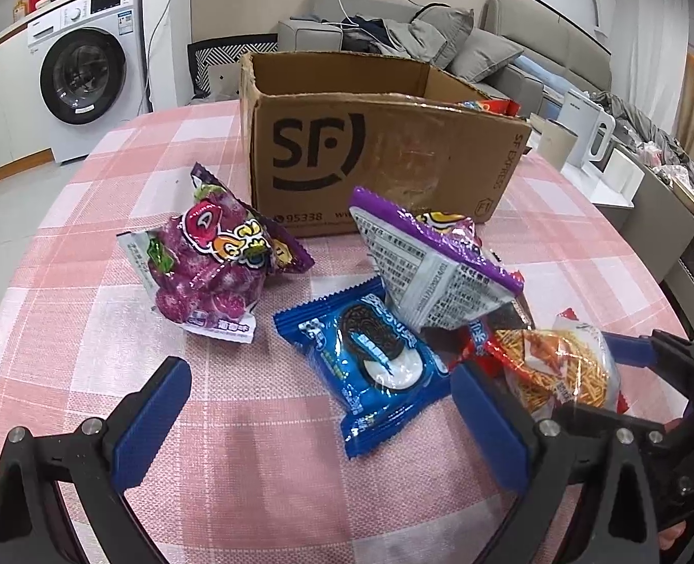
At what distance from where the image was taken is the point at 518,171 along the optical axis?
1.554 feet

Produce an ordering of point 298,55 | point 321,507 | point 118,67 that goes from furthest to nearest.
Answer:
point 118,67 > point 298,55 > point 321,507

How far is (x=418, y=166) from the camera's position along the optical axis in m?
0.251

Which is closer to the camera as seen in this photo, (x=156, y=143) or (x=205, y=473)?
(x=205, y=473)

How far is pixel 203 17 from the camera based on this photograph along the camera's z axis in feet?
4.889

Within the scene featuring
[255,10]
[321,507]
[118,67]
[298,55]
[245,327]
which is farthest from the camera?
[255,10]

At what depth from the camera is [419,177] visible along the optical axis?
0.856ft

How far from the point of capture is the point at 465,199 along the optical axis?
299mm

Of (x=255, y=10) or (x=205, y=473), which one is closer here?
(x=205, y=473)

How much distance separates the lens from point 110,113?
1.269m

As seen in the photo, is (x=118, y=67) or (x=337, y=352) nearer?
(x=337, y=352)

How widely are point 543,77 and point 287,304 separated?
2.795 meters

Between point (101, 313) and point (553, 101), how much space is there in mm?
2023

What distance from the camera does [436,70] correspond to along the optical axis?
340 millimetres

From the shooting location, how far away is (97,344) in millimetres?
179

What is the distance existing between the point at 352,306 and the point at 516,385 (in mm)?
119

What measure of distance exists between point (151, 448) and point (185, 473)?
100mm

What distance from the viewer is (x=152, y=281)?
0.574 feet

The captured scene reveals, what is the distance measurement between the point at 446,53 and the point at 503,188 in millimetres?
1973

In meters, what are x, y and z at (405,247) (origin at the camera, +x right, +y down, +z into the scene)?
(0.033, -0.019, 0.171)

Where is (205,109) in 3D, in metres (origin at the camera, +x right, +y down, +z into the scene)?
(-0.270, -0.335, 0.495)

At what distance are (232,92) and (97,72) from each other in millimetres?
1124

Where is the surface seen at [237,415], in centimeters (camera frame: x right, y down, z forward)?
(-6.6, 8.3, 17.3)
